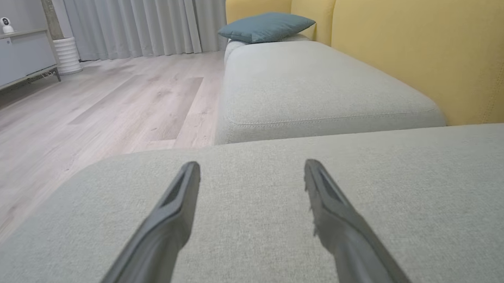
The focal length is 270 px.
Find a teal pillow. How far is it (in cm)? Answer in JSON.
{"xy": [268, 27], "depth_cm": 159.7}
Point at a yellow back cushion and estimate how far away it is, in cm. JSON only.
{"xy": [474, 23], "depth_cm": 57.2}
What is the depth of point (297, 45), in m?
1.33
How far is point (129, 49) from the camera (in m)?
3.54
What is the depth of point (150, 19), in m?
3.37
